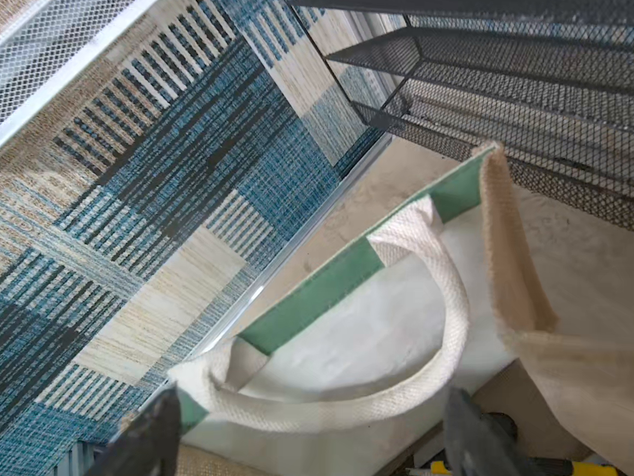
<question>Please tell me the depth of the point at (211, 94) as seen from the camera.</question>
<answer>47.2cm</answer>
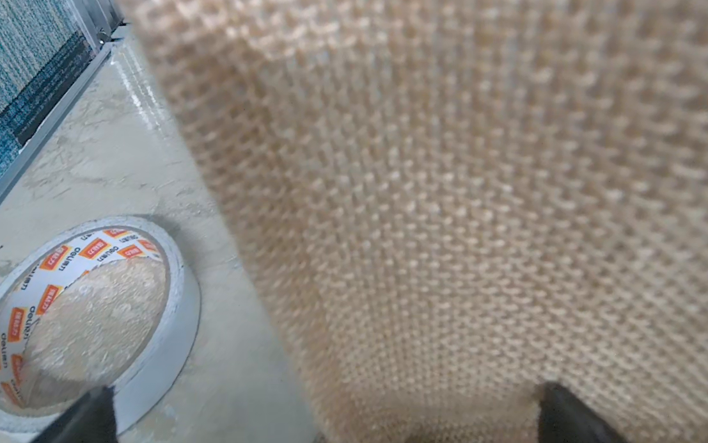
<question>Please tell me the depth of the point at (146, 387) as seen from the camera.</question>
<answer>17.4cm</answer>
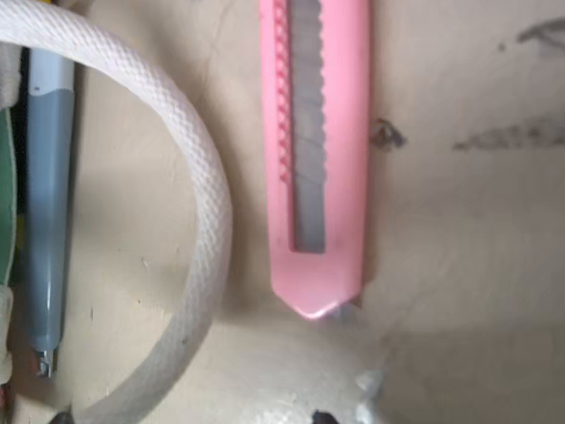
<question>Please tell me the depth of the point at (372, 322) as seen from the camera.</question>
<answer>11.8cm</answer>
